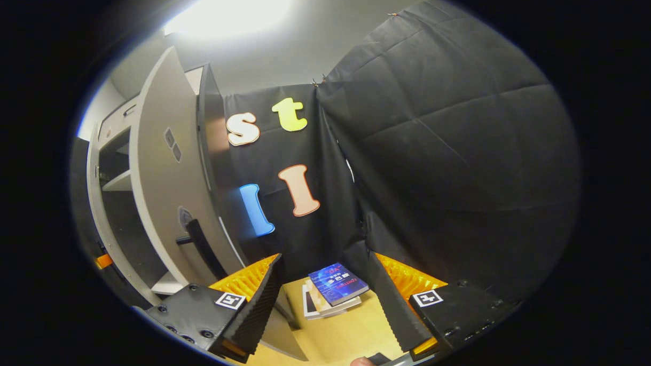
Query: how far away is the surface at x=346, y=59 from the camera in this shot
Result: Roughly 694 mm
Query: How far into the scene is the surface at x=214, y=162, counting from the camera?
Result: Roughly 350 mm
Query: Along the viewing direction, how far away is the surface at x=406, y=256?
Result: Roughly 797 mm
